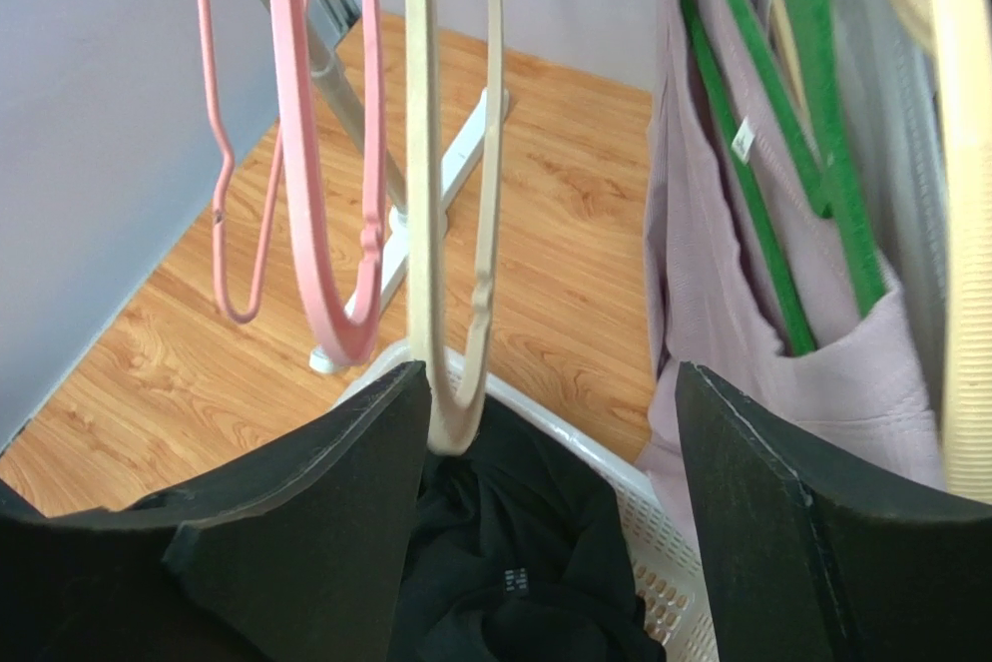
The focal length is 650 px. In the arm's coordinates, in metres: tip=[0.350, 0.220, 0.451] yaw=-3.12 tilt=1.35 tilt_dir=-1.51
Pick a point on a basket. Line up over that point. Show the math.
Basket: pixel (666, 560)
Where the gripper would land: (636, 551)
Offset right in the picture ≈ 0.023 m
Offset up in the picture ≈ -0.007 m
Picture right, in the arm's axes = (cos(yaw), sin(yaw)) = (cos(-3.12), sin(-3.12)) = (-1.000, -0.022)
Picture up, in the arm's axes = (-sin(yaw), cos(yaw)) = (0.022, -1.000)
Move = offset right × picture right + offset up × picture up = 0.023 × (-1.000, -0.022) + (-0.007) × (0.022, -1.000) = (-0.023, 0.006) m
Target = tip + move = (0.350, 0.220) + (-0.023, 0.006) = (0.327, 0.226) m
Distance to move = √((-0.023)² + 0.006²) = 0.024 m
Lined up already (within 0.02 m)? 0.024 ≥ 0.02, so no
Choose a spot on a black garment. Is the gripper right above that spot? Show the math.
Black garment: pixel (515, 593)
Where the gripper would land: (636, 551)
Offset right in the picture ≈ -0.072 m
Offset up in the picture ≈ -0.035 m
Picture right, in the arm's axes = (cos(yaw), sin(yaw)) = (cos(-3.12), sin(-3.12)) = (-1.000, -0.022)
Picture up, in the arm's axes = (-sin(yaw), cos(yaw)) = (0.022, -1.000)
Move = offset right × picture right + offset up × picture up = -0.072 × (-1.000, -0.022) + (-0.035) × (0.022, -1.000) = (0.071, 0.037) m
Target = tip + move = (0.350, 0.220) + (0.071, 0.037) = (0.421, 0.257) m
Distance to move = √(0.071² + 0.037²) = 0.080 m
Lined up (within 0.02 m)? 0.080 ≥ 0.02, so no
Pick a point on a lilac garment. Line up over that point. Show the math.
Lilac garment: pixel (847, 390)
Where the gripper would land: (636, 551)
Offset right in the picture ≈ 0.073 m
Offset up in the picture ≈ 0.001 m
Picture right, in the arm's axes = (cos(yaw), sin(yaw)) = (cos(-3.12), sin(-3.12)) = (-1.000, -0.022)
Picture up, in the arm's axes = (-sin(yaw), cos(yaw)) = (0.022, -1.000)
Move = offset right × picture right + offset up × picture up = 0.073 × (-1.000, -0.022) + 0.001 × (0.022, -1.000) = (-0.073, -0.003) m
Target = tip + move = (0.350, 0.220) + (-0.073, -0.003) = (0.277, 0.217) m
Distance to move = √((-0.073)² + (-0.003)²) = 0.073 m
Lined up already (within 0.02 m)? 0.073 ≥ 0.02, so no
